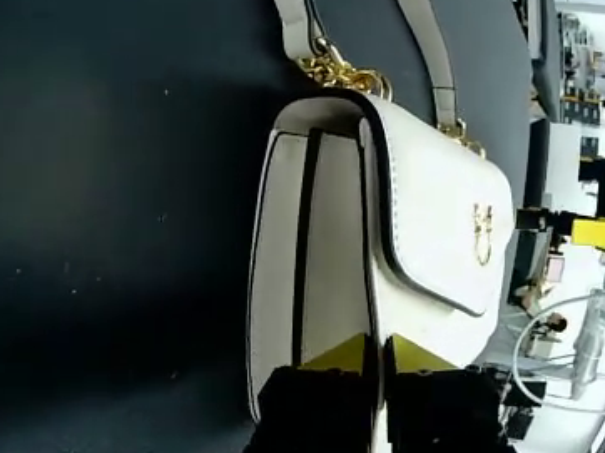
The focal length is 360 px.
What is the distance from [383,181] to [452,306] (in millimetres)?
75

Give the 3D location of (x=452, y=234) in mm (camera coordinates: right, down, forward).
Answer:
(58, 4, 129)

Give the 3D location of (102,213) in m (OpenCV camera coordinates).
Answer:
(-0.056, -0.003, 0.087)

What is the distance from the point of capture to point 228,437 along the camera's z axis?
13.2 centimetres

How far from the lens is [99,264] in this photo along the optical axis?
0.290 ft

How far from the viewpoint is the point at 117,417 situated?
9.4cm

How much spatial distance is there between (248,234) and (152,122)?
0.05 m

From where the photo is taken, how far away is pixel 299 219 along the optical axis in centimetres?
11.9

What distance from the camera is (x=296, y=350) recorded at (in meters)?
0.12

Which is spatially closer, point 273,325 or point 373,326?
point 373,326

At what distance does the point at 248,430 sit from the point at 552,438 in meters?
6.04

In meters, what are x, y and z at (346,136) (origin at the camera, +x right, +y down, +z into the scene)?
(0.014, -0.029, 0.111)

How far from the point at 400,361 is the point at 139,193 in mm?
87

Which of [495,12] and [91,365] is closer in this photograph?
[91,365]

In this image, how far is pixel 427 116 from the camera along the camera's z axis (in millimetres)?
227

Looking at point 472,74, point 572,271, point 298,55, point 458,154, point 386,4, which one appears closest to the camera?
point 298,55

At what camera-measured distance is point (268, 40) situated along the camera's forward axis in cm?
11.8

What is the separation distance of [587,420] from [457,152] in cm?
586.8

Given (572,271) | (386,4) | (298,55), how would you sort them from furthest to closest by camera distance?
(572,271), (386,4), (298,55)

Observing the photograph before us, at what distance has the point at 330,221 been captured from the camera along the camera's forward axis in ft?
0.37

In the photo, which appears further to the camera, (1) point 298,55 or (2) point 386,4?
(2) point 386,4

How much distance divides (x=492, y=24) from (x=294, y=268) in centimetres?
40.9

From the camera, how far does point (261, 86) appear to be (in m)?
0.12
